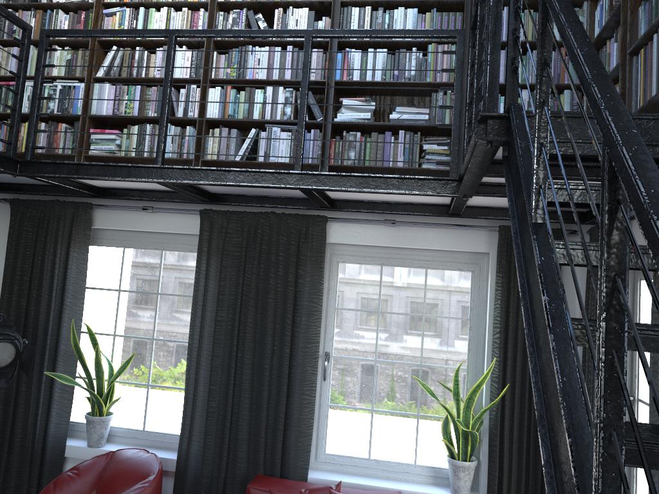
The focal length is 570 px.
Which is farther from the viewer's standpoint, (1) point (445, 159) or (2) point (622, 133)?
(1) point (445, 159)

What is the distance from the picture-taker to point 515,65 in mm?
1875

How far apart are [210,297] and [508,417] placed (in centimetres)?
214

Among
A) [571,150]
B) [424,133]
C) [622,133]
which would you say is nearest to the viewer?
[622,133]

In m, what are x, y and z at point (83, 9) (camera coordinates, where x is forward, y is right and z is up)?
(4.37, -1.88, 1.64)

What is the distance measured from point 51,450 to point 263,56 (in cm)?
318

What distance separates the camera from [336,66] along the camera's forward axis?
3904 millimetres

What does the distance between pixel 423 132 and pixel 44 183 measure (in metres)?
2.86

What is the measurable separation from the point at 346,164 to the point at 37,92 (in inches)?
77.7

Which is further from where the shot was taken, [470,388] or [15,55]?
[470,388]

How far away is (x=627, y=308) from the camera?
73cm

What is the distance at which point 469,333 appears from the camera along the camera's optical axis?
156 inches

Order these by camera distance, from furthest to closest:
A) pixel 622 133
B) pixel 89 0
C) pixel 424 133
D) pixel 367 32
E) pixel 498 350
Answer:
pixel 89 0 > pixel 424 133 > pixel 498 350 > pixel 367 32 > pixel 622 133

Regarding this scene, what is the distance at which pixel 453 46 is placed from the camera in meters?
3.79

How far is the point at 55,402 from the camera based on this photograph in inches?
162

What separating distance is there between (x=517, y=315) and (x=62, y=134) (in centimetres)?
345

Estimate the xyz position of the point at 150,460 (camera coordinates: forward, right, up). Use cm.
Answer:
(369, -116, -153)

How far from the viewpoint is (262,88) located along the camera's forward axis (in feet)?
13.6

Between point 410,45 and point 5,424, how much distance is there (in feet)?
13.1

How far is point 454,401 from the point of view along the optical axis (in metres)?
3.82

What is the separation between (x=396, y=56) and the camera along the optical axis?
12.6 ft

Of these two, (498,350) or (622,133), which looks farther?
(498,350)

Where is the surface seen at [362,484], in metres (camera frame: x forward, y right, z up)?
(3.79, 0.22, -1.73)
